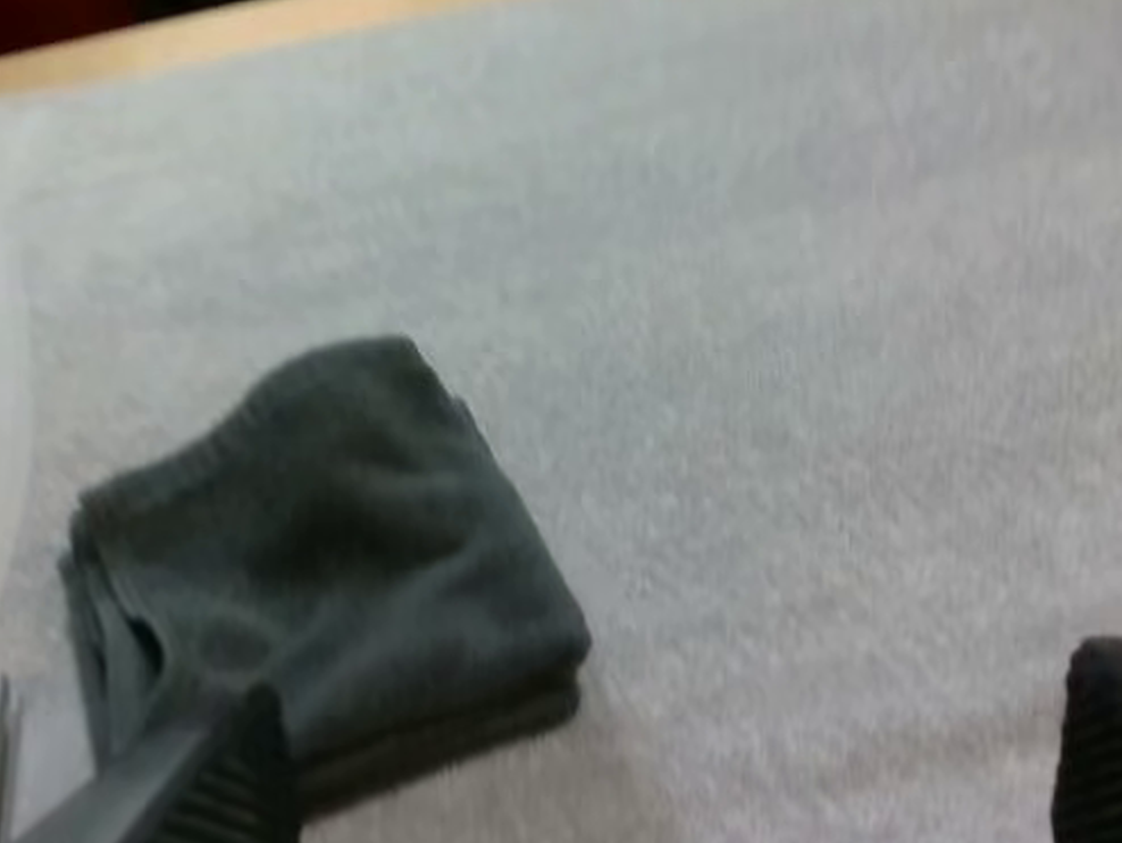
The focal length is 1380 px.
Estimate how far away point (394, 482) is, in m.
0.459
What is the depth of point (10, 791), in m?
0.450
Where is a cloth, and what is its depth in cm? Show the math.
Position in the image: (341, 553)
Endpoints: (83, 669), (524, 505)
Size in the image = sqrt((524 - 83)^2 + (669 - 505)^2) = 471 px
Actual size: about 15.6 cm
Depth = focal length * actual size / size in the image = 1380 * 15.6 / 471 = 45.7 cm
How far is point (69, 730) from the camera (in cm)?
46.4
